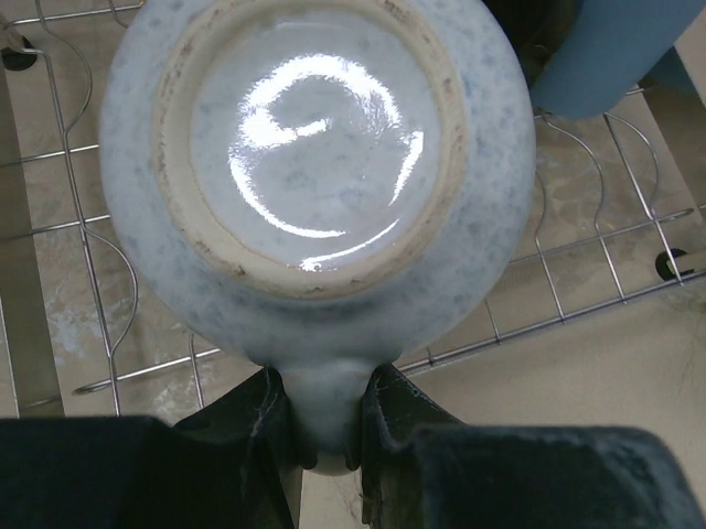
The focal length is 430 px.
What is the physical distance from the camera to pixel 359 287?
0.238ft

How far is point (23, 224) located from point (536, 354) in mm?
323

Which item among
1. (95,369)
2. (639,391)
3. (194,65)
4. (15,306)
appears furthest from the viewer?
(639,391)

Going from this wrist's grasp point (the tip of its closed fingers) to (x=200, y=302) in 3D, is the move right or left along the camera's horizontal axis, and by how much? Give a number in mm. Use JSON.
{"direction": "left", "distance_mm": 21}

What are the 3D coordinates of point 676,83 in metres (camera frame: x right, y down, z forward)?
(0.181, -0.106, 0.242)

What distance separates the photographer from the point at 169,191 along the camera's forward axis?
0.070 m

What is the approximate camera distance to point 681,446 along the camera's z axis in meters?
0.266

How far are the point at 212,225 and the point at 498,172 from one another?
51 mm

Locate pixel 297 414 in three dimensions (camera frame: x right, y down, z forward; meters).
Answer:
(-0.012, 0.029, 0.084)

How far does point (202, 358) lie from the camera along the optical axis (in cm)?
25.1

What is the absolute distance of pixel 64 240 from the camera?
10.20 inches

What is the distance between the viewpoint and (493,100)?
0.076m

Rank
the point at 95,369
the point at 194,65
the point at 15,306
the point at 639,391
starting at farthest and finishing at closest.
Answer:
the point at 639,391
the point at 95,369
the point at 15,306
the point at 194,65

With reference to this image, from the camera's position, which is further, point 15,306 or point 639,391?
point 639,391

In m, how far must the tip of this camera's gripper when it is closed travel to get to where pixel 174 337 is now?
0.146

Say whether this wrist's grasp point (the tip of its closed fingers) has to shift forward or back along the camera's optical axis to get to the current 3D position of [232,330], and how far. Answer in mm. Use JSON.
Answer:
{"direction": "back", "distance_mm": 67}

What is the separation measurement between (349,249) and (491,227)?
27 mm

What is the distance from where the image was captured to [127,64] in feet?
0.238

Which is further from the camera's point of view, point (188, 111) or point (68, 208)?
point (68, 208)

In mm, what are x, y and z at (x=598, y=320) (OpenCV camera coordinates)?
(158, 34, 281)

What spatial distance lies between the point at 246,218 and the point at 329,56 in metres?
0.030

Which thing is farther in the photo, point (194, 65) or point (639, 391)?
point (639, 391)

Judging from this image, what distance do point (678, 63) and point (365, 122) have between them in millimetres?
259

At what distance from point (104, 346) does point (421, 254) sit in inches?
9.48

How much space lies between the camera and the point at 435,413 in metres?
0.078

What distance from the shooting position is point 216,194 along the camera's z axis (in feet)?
0.236

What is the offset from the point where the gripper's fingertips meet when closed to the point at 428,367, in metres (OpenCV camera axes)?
(0.051, 0.036, 0.114)
